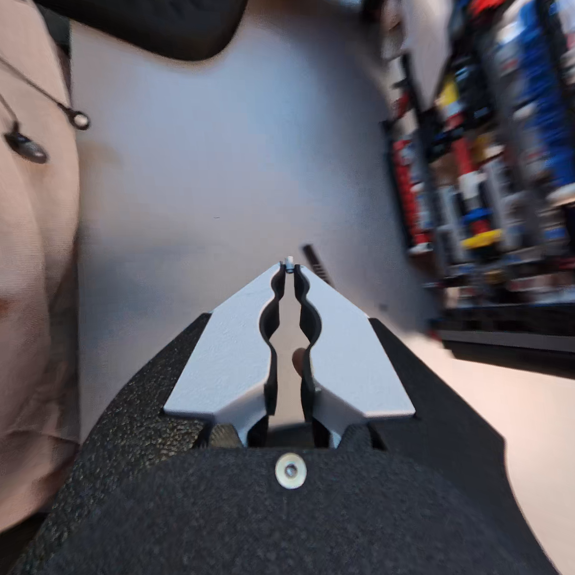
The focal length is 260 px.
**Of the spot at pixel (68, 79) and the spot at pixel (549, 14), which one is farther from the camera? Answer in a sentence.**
It's the spot at pixel (68, 79).

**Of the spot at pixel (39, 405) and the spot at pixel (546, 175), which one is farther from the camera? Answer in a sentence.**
It's the spot at pixel (39, 405).

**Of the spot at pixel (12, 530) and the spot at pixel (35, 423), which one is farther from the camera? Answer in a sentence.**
It's the spot at pixel (12, 530).

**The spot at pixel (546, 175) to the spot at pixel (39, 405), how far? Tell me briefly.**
approx 325 millimeters

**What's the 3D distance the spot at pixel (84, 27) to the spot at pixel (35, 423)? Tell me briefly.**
About 303 millimeters.

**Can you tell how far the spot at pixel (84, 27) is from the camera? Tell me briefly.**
Depth: 216 millimeters.

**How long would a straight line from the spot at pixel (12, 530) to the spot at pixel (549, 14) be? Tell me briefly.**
roughly 495 millimeters

